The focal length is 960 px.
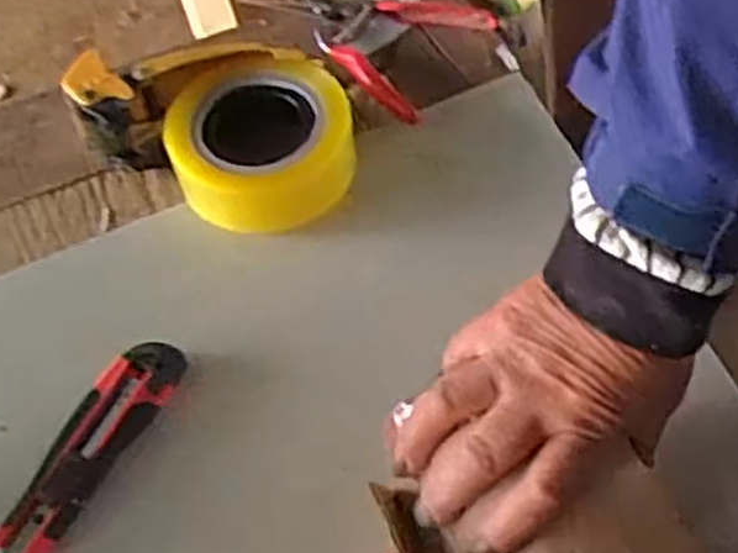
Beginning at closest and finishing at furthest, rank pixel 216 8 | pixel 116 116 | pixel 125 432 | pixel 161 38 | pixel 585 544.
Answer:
pixel 585 544 < pixel 125 432 < pixel 116 116 < pixel 216 8 < pixel 161 38

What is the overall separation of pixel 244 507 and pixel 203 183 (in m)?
0.199

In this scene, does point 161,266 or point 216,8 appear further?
point 216,8

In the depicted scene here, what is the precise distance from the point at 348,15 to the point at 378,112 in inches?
3.72

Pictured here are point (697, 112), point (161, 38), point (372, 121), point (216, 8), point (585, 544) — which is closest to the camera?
point (697, 112)

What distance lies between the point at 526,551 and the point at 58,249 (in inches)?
14.97

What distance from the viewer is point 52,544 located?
0.540 meters

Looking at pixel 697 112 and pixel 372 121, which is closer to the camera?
pixel 697 112

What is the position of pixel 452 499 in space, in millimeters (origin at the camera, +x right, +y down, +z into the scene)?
(37, 100, 431)

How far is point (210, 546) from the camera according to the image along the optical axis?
1.798ft

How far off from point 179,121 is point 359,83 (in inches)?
5.71

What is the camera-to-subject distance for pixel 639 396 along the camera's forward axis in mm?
429

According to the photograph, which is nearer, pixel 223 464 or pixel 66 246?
pixel 223 464

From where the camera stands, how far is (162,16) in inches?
69.15

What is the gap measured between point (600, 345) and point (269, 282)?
0.251 meters

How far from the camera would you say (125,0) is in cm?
177.6

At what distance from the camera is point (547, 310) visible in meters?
0.440

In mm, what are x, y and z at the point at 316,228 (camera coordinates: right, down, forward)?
(-34, -31, 630)

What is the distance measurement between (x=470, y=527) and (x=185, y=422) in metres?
0.206

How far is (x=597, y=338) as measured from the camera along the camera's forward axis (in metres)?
0.426

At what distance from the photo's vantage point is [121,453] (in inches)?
22.12

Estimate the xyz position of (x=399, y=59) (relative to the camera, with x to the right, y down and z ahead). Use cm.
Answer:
(2.3, -16.5, 72.6)

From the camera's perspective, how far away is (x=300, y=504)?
561 millimetres
